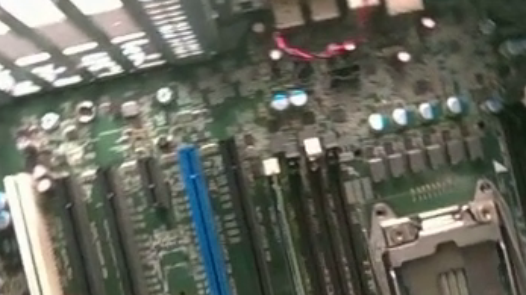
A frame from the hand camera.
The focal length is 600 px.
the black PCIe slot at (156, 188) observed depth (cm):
29.3
